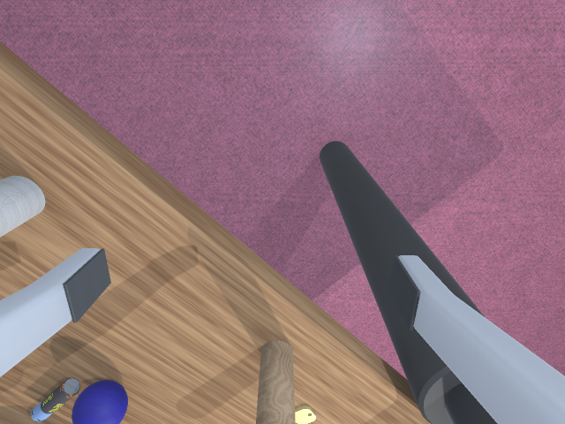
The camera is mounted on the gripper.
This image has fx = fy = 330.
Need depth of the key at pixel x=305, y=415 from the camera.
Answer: 11.6 inches.
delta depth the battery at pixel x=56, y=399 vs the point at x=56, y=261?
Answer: 1.5 inches.
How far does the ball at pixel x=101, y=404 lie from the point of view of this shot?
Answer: 9.9 inches.
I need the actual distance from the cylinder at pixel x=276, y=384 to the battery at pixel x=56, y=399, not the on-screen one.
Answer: 7.5 inches.
